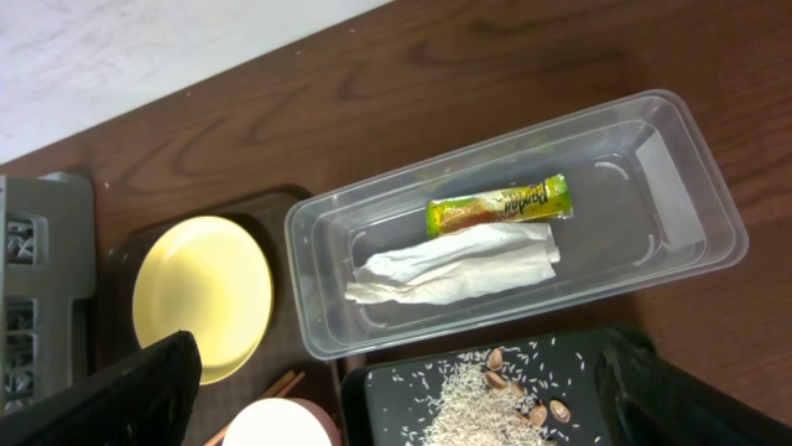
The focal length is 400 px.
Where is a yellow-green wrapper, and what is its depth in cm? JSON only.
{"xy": [512, 205], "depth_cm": 36.6}
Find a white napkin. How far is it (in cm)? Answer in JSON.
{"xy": [493, 258], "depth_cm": 35.8}
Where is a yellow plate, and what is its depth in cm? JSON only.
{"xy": [204, 283], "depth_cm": 47.2}
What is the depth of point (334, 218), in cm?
39.3
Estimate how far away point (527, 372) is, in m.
0.363
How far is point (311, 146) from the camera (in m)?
0.466
